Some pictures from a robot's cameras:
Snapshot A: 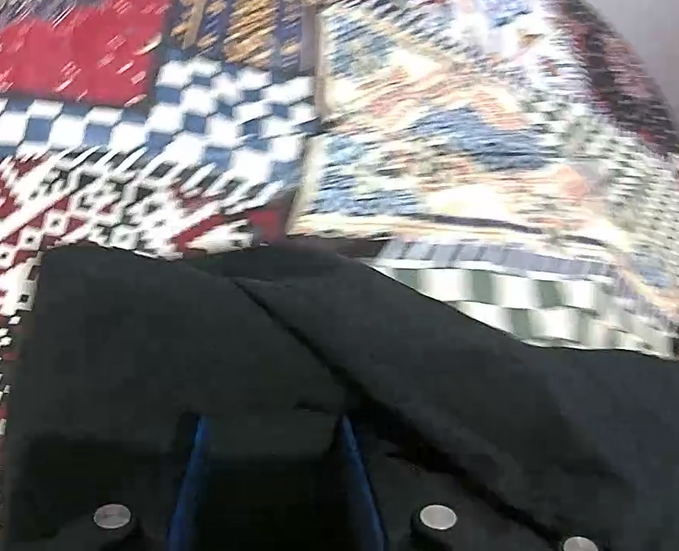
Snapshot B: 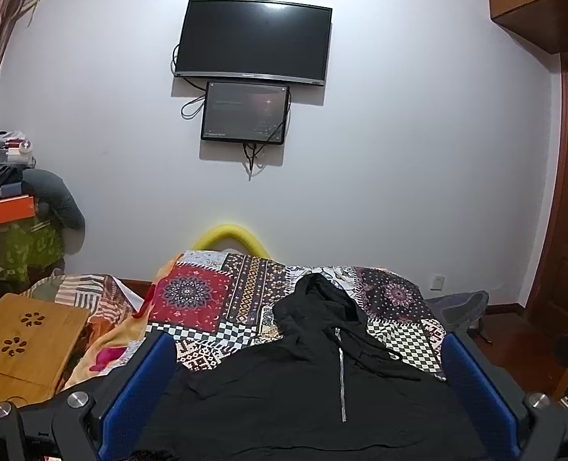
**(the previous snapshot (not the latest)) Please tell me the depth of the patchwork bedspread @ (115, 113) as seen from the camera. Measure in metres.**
approximately 0.199 m

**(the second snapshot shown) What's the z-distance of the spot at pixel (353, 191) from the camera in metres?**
approximately 1.597 m

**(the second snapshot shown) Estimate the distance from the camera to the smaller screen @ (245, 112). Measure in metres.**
approximately 1.388 m

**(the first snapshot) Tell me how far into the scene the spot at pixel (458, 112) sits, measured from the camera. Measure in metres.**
approximately 0.295 m

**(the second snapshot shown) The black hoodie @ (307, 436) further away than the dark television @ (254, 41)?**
no

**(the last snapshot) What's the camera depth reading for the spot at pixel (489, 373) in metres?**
approximately 0.073 m

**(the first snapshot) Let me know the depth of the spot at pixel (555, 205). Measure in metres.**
approximately 0.201 m

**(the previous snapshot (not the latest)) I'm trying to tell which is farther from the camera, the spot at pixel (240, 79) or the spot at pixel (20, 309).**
the spot at pixel (240, 79)

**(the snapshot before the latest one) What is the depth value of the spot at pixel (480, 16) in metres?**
approximately 0.354 m

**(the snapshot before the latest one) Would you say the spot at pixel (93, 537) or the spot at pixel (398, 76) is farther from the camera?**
the spot at pixel (398, 76)

